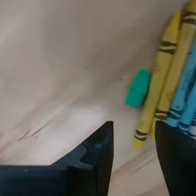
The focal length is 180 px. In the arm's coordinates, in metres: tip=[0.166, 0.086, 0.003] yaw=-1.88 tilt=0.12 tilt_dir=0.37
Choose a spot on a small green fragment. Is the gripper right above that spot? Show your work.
Small green fragment: pixel (138, 94)
Going straight down, the gripper lands at: (136, 123)
Offset right in the image ≈ 0.002 m
Offset up in the image ≈ 0.021 m
Image right, in the arm's axes = (cos(yaw), sin(yaw)) = (cos(-1.88), sin(-1.88)) = (-0.304, -0.953)
Image up, in the arm's axes = (-sin(yaw), cos(yaw)) = (0.953, -0.304)
Move = offset right × image right + offset up × image up = 0.002 × (-0.304, -0.953) + 0.021 × (0.953, -0.304) = (0.019, -0.008) m
Target = tip + move = (0.166, 0.086) + (0.019, -0.008) = (0.185, 0.078) m
Distance to move = √(0.019² + (-0.008)²) = 0.021 m
Lined up (within 0.02 m)? 0.021 ≥ 0.02, so no
